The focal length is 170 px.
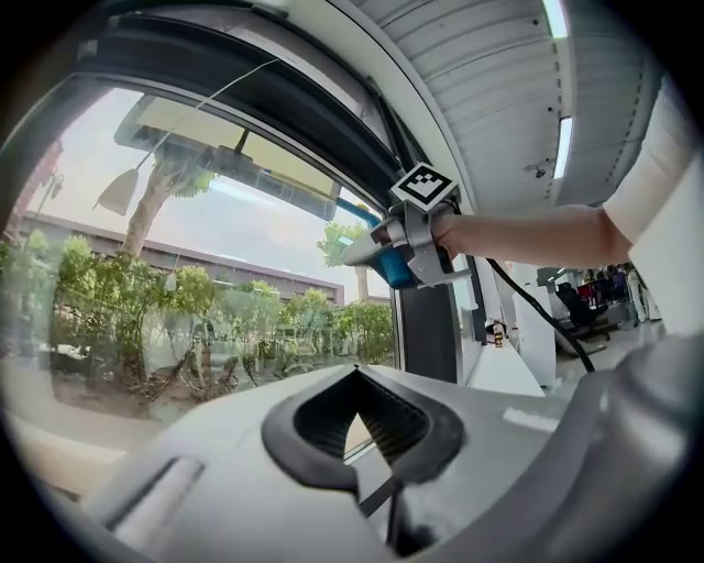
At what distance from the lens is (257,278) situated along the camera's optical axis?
23.2 cm

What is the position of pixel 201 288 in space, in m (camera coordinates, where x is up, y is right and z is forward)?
(-0.009, -0.206, 0.175)

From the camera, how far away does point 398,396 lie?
0.07 metres

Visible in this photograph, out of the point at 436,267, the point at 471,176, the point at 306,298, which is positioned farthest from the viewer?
the point at 471,176

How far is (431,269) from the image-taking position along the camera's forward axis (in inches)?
7.26

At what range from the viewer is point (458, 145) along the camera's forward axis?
1642 millimetres

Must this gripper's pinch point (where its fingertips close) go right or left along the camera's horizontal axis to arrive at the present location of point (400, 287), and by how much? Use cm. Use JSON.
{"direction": "right", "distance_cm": 6.1}

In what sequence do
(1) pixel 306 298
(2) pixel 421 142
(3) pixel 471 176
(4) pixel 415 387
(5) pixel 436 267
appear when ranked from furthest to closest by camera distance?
1. (3) pixel 471 176
2. (2) pixel 421 142
3. (1) pixel 306 298
4. (5) pixel 436 267
5. (4) pixel 415 387

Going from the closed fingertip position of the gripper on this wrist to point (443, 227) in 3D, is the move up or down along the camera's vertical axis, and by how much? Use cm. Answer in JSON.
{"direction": "up", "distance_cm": 12.1}

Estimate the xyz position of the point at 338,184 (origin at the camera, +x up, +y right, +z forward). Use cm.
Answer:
(23.2, -4.1, 35.7)

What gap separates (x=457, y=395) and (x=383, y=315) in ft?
1.09

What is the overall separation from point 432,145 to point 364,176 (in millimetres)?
1946

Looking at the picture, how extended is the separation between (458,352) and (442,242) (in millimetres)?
250

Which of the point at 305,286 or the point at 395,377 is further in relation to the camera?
the point at 305,286

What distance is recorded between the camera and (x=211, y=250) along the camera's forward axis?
18.8 centimetres

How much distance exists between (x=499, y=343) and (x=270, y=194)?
198.5 centimetres

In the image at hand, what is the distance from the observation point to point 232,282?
0.20 meters

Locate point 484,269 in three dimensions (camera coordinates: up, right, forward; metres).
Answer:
(0.200, 2.090, 2.297)

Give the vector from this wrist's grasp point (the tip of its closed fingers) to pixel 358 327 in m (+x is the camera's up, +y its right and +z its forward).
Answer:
(-0.042, -0.003, 0.235)

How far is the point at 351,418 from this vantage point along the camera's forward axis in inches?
3.57

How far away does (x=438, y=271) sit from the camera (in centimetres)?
18.1

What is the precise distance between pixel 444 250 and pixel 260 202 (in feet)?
0.96

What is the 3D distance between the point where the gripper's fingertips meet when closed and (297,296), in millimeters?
198

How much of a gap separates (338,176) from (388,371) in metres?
0.40

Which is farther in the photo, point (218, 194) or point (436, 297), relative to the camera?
point (436, 297)

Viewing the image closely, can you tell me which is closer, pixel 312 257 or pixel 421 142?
pixel 312 257

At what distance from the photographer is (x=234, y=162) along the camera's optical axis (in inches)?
8.14
